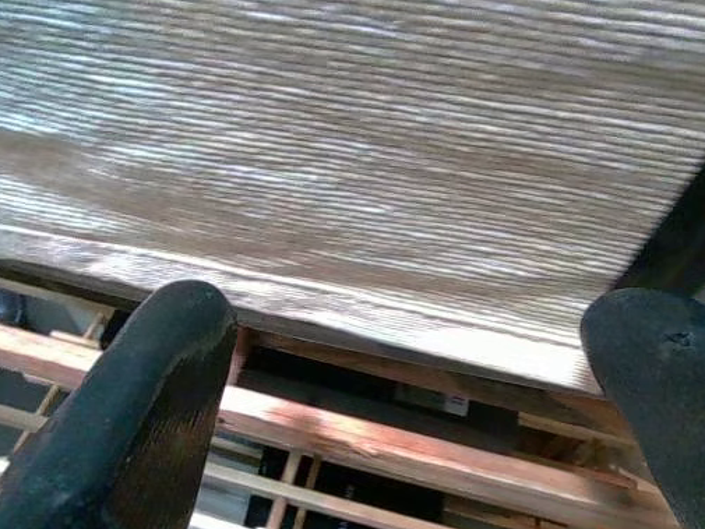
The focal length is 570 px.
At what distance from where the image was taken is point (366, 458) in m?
0.15

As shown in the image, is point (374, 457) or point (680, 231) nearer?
point (680, 231)

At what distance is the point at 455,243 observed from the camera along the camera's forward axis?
0.11 metres

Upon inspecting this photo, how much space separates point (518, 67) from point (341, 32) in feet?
0.09

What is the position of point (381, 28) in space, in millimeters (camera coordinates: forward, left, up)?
(81, -4, 34)

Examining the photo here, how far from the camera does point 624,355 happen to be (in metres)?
0.09

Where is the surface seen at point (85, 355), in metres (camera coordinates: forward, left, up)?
(0.166, 0.078, -0.027)

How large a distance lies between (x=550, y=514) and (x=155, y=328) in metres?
0.12

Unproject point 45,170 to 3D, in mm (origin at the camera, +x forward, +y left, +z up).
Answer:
(126, 68, 21)

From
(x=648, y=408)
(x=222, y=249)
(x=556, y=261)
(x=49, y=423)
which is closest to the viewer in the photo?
(x=49, y=423)

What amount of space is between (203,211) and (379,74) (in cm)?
5.4

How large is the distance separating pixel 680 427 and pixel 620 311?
27mm

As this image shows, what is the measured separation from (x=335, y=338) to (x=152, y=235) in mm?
52

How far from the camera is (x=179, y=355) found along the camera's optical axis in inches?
2.96

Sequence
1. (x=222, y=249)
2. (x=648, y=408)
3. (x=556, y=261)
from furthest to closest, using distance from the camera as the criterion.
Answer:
(x=222, y=249) → (x=556, y=261) → (x=648, y=408)

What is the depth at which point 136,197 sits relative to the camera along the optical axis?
0.410 ft

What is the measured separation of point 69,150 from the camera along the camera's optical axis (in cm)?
11.8

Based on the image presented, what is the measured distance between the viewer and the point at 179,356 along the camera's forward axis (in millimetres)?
75

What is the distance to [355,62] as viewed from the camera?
86 millimetres

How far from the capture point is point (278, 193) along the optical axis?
0.366ft

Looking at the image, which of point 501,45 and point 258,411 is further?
point 258,411

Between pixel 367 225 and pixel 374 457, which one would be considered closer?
pixel 367 225

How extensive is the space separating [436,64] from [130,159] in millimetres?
66
